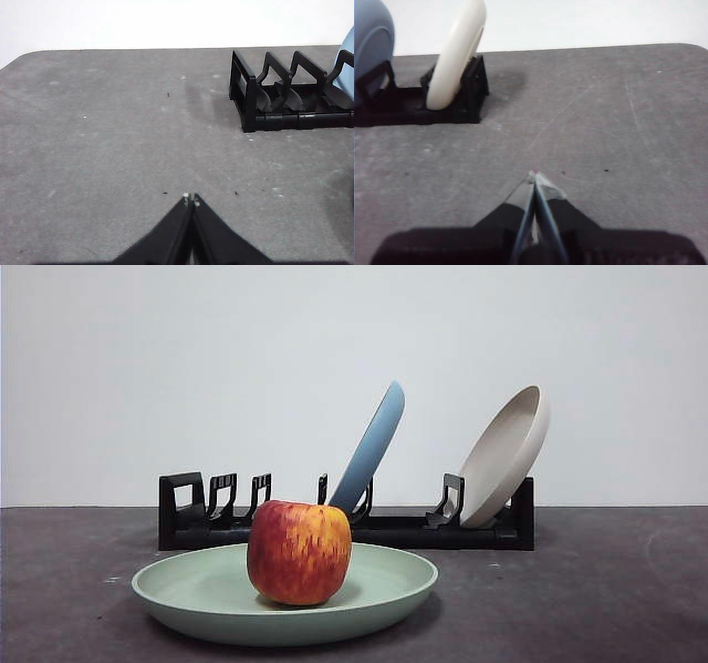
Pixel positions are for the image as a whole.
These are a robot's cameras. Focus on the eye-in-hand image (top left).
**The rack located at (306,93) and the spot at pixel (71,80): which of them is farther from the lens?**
The farther one is the spot at pixel (71,80).

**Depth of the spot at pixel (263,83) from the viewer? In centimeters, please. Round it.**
It's about 55 cm away.

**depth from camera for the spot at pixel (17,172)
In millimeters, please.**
It's 341 mm away.

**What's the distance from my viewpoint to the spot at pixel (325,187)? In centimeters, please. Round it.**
It's 31 cm away.

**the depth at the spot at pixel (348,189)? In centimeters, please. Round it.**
Estimated at 30 cm.

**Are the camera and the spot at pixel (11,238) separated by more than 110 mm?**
Yes.

